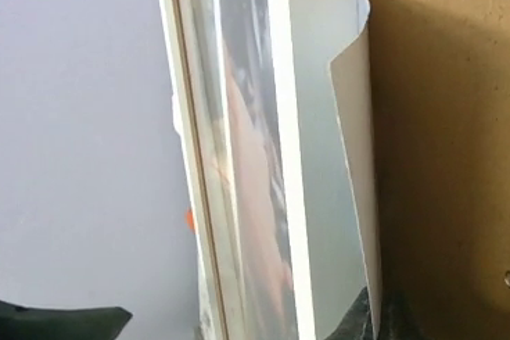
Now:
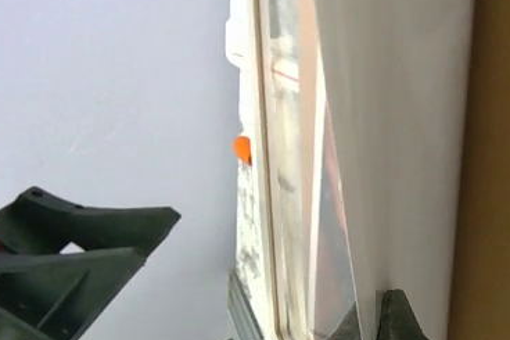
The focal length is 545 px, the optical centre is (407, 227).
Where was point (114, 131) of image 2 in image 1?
[64, 201]
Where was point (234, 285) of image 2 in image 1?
out of view
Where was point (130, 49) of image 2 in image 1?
[76, 118]
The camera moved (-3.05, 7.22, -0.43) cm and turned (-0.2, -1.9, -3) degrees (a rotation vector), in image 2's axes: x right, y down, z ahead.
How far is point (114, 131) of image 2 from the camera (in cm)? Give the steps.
Same point in image 1: (64, 201)
Lens distortion: too large to triangulate
Estimated depth ≈ 74.1 cm
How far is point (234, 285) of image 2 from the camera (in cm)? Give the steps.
Same point in image 1: out of view, so can't triangulate
Estimated depth ≈ 85.4 cm
